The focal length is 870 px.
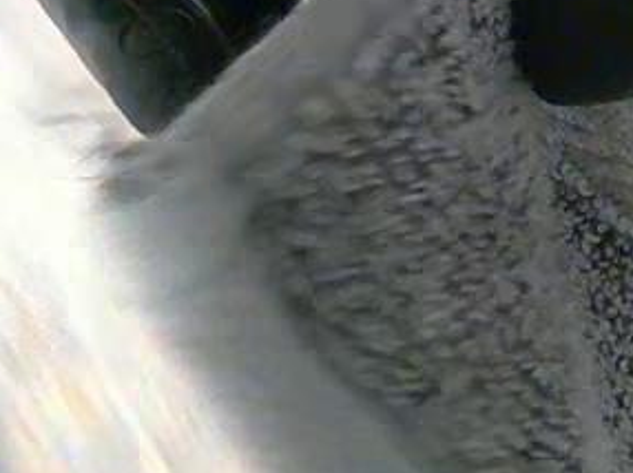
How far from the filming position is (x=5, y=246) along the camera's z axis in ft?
2.07

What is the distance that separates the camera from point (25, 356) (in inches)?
24.41

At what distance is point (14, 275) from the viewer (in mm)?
629

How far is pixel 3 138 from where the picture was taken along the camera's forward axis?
2.106 feet

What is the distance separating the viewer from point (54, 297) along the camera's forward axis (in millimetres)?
622

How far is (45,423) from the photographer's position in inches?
24.08

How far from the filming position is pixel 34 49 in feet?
2.10
